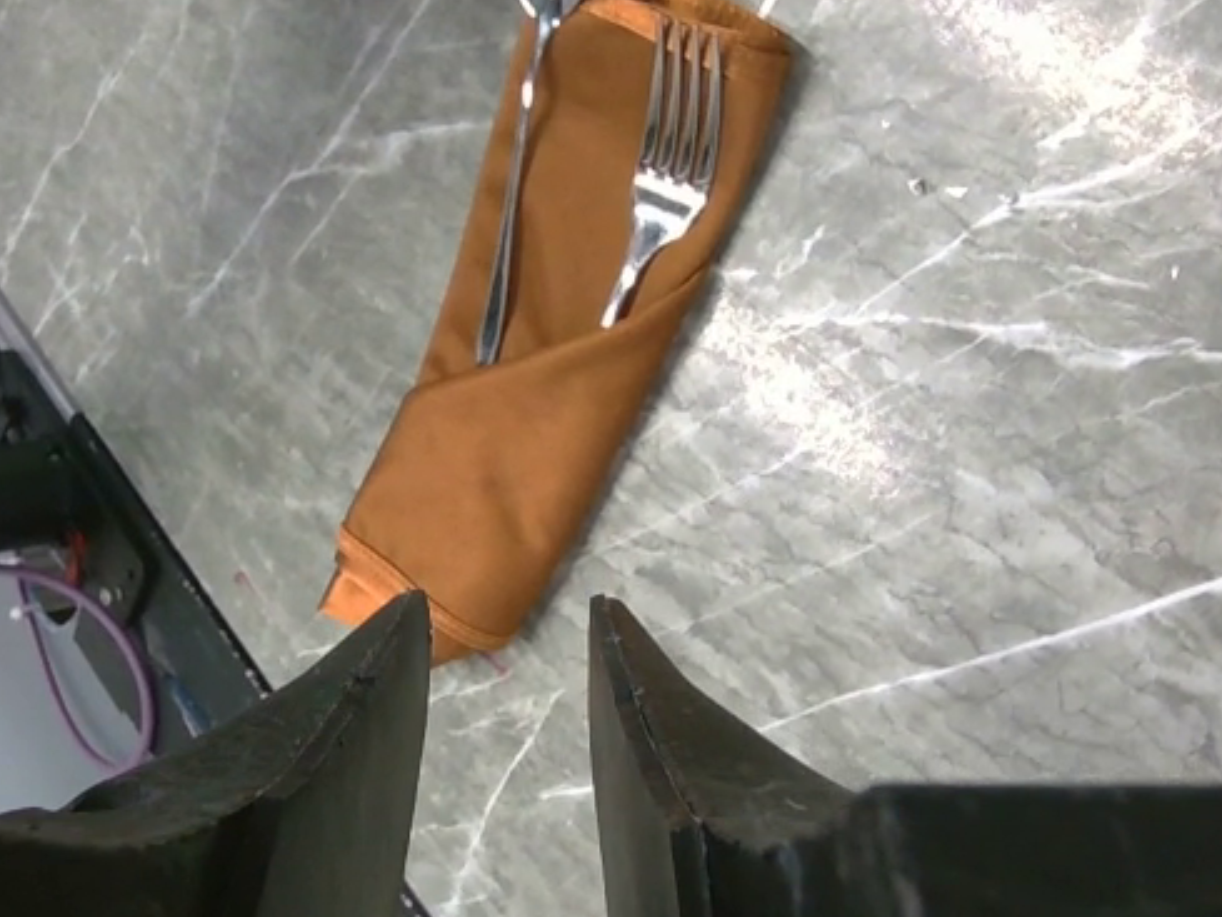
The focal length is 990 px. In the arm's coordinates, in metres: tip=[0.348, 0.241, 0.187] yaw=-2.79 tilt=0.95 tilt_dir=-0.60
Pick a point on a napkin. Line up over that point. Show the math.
Napkin: pixel (496, 460)
Going straight down, the gripper lands at: (905, 491)
Error right in the image ≈ -0.137 m
Error up in the image ≈ 0.001 m
Image right, in the arm's axes = (cos(yaw), sin(yaw)) = (cos(-2.79), sin(-2.79)) = (-0.939, -0.344)
Image up, in the arm's axes = (-sin(yaw), cos(yaw)) = (0.344, -0.939)
Move = error right × image right + error up × image up = -0.137 × (-0.939, -0.344) + 0.001 × (0.344, -0.939) = (0.129, 0.046) m
Goal = tip + move = (0.348, 0.241) + (0.129, 0.046) = (0.477, 0.287) m
Length of the move = √(0.129² + 0.046²) = 0.137 m
Lined up already (within 0.02 m)? 0.137 ≥ 0.02, so no
